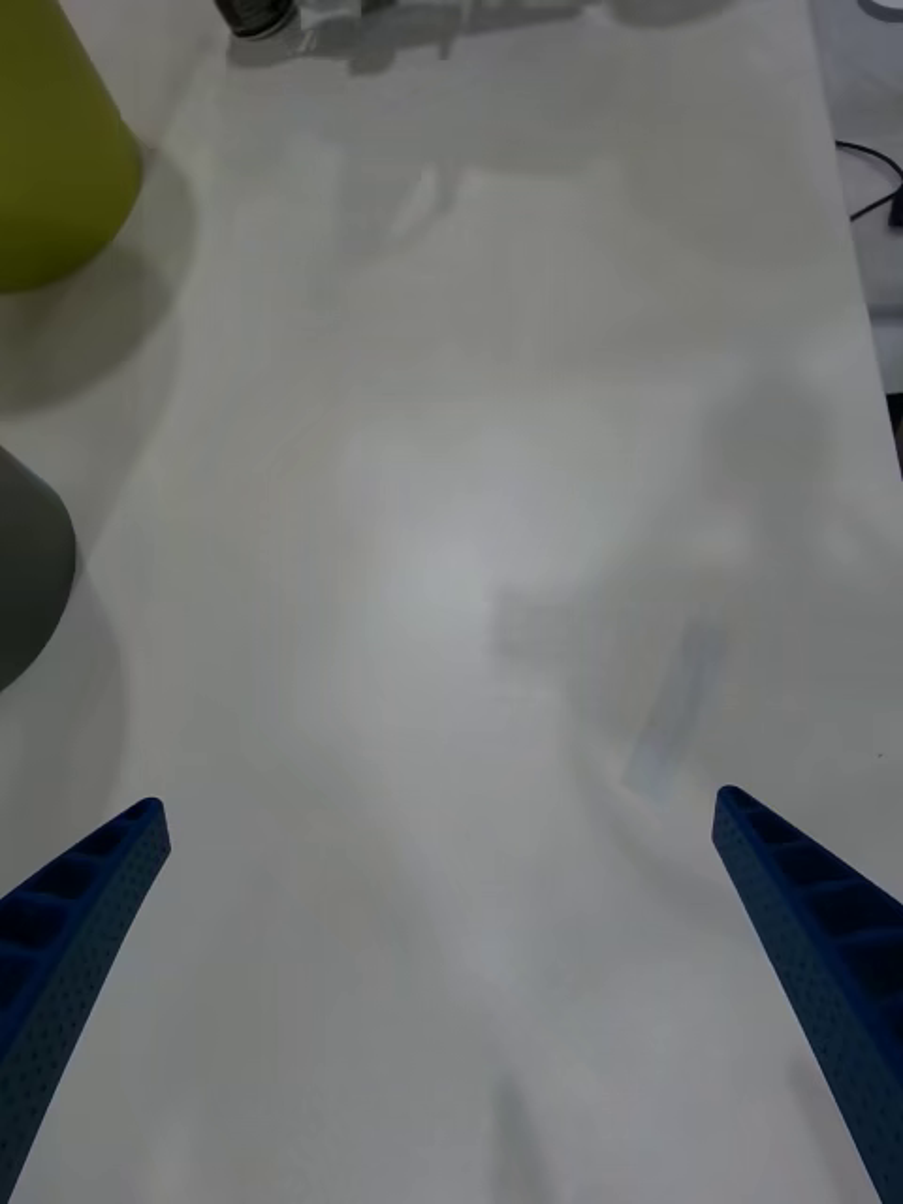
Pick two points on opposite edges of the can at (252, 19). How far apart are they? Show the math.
Real span ≈ 4.3 cm
Edges: (226, 19), (288, 19)
Span in pixels = 288 − 226 = 62 px
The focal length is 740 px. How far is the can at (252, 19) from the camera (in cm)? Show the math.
Distance from the camera = focal length × real span ÷ span in pixels = 740 × 4.3 ÷ 62 = 51.3 cm
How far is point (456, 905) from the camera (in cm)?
32.3
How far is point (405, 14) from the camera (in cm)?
51.0
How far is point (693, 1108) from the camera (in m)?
0.28
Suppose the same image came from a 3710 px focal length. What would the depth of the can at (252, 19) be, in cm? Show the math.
Distance from the camera = focal length × real span ÷ span in pixels = 3710 × 4.3 ÷ 62 = 257.3 cm
